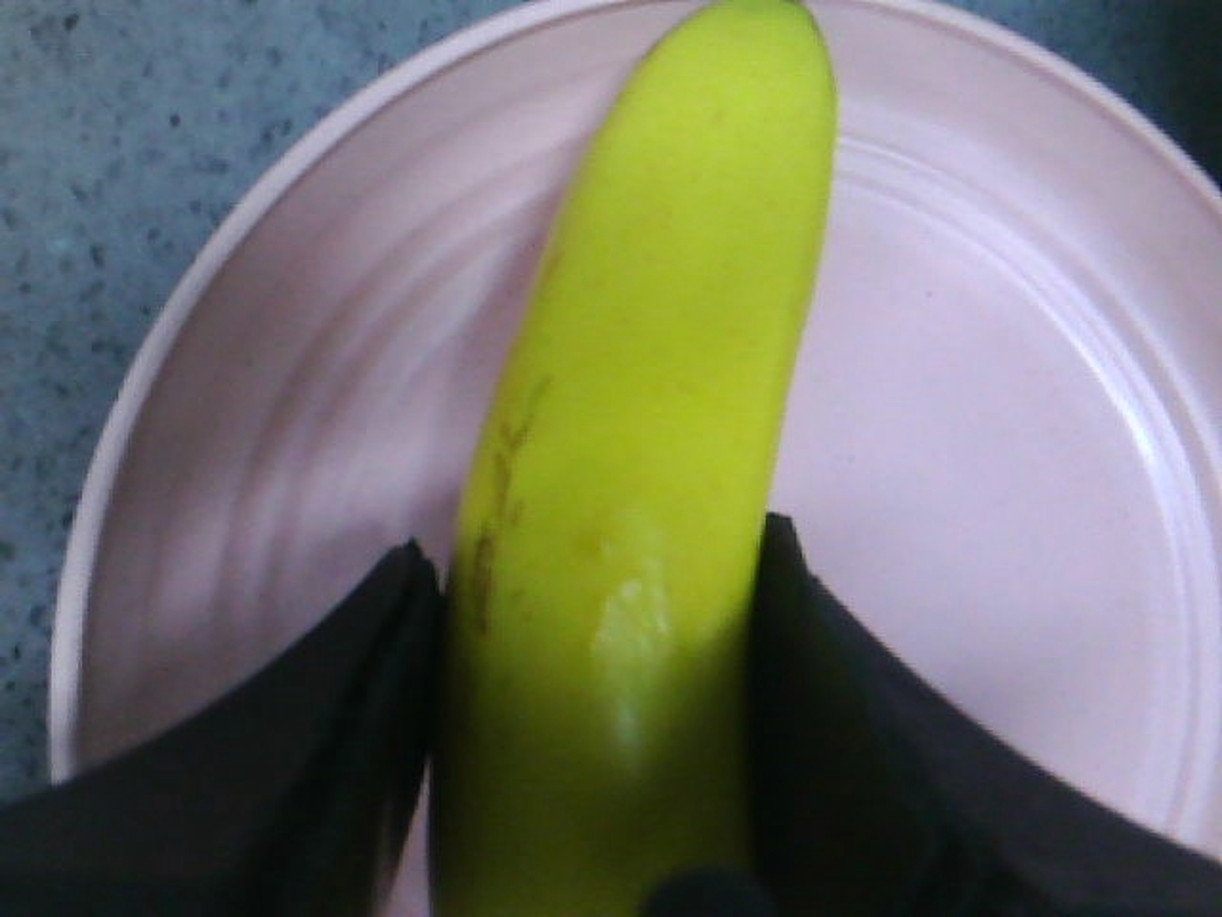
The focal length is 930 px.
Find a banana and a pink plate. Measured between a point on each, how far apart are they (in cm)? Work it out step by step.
Banana: pixel (592, 755), depth ~ 10.1 cm
Pink plate: pixel (1003, 457), depth ~ 16.5 cm
Offset in the image plane ~ 7.6 cm
Depth offset = 16.5 - 10.1 = 6.4 cm
Distance = sqrt(offset in the image plane**2 + depth offset**2) = sqrt(7.6**2 + 6.4**2) = 9.9 cm
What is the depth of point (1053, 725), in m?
0.159
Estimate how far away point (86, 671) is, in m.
0.117
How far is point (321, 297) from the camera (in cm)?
14.2
